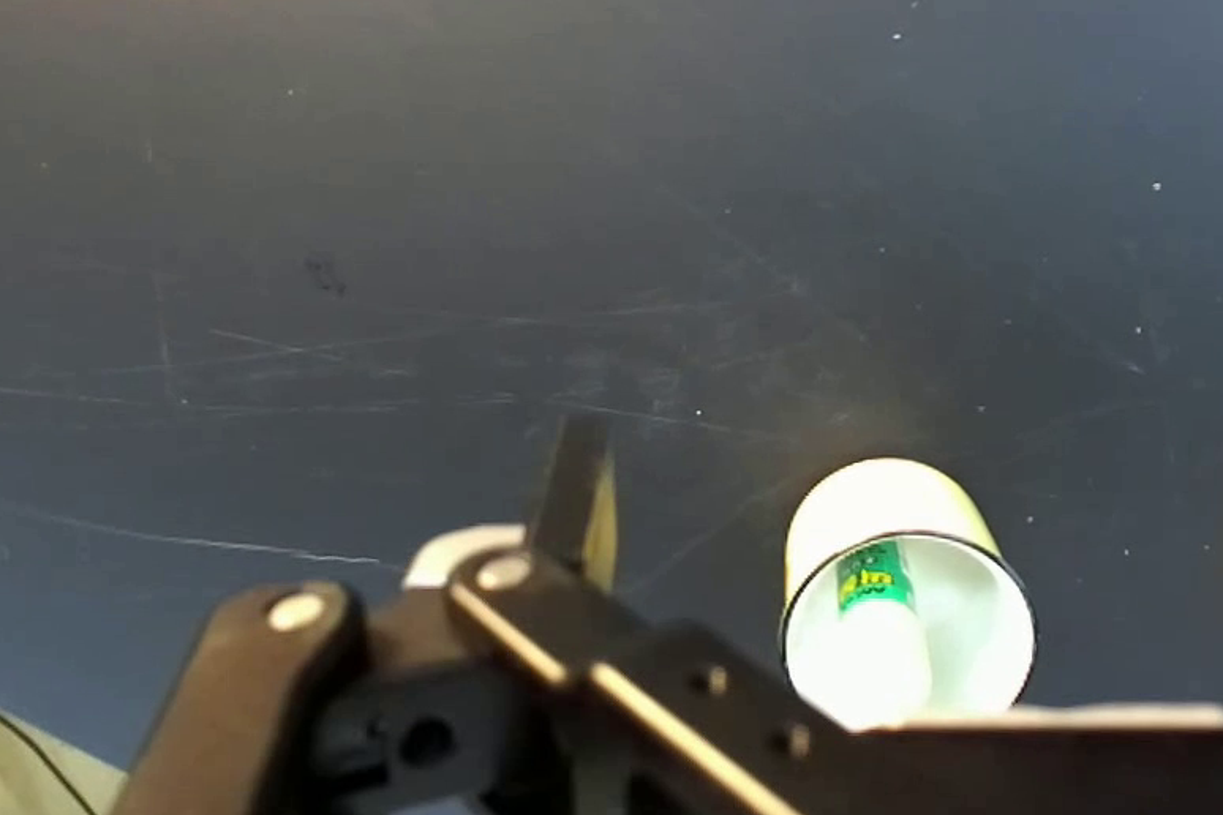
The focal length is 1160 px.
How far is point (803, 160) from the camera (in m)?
0.466
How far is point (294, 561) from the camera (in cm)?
52.6
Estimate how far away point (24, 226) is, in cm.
48.6
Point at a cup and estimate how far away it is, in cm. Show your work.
Pixel: (898, 493)
Edges: (786, 600), (1017, 578)
Size in pixels = √((1017 - 786)² + (600 - 578)²) = 232 px
Real size ≈ 8.5 cm
Depth = focal length × real size / size in pixels = 1160 × 8.5 / 232 = 42.5 cm
